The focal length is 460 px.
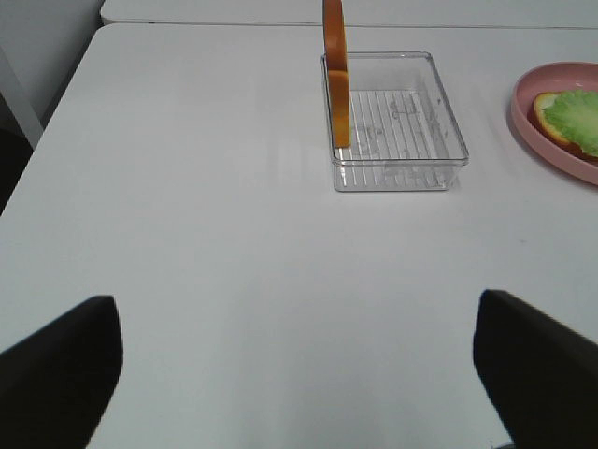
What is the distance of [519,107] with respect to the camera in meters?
0.528

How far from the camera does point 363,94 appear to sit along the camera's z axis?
58.8 cm

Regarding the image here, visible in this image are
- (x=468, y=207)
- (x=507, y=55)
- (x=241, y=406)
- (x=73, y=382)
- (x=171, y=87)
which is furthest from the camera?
(x=507, y=55)

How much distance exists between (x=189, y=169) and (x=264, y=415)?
0.873 ft

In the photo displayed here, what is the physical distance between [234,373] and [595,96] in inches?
19.97

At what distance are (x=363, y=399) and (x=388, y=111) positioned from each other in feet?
1.137

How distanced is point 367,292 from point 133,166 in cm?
28.3

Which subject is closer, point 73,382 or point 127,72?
point 73,382

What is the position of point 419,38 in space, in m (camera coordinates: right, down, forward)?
(0.177, -0.240, 0.674)

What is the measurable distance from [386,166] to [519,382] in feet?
1.182

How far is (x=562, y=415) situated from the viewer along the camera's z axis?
8.6 cm

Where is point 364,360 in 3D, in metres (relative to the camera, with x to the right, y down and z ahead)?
(0.053, 0.122, 0.361)

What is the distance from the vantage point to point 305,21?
0.703 m

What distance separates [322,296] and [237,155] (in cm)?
19.6

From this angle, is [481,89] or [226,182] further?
[481,89]

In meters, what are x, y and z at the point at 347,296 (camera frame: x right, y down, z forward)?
(0.043, 0.080, 0.398)

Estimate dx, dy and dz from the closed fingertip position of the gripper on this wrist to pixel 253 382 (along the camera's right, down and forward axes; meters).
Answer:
(-0.033, 0.102, 0.229)

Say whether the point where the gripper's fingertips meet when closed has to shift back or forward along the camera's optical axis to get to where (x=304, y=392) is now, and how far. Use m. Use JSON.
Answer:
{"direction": "forward", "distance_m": 0.224}

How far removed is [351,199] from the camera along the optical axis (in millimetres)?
471

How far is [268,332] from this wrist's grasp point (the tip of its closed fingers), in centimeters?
26.6

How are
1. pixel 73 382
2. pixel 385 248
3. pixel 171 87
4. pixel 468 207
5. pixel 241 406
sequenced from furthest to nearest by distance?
pixel 171 87 > pixel 468 207 > pixel 385 248 > pixel 241 406 > pixel 73 382

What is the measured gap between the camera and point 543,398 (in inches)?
3.65

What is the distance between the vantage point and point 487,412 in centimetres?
33.8

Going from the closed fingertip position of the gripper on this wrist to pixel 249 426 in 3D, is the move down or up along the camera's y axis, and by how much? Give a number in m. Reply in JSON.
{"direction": "down", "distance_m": 0.125}

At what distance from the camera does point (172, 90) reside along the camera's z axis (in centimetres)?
58.8

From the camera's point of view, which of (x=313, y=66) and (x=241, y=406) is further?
(x=313, y=66)

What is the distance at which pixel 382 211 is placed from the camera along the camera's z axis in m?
0.461
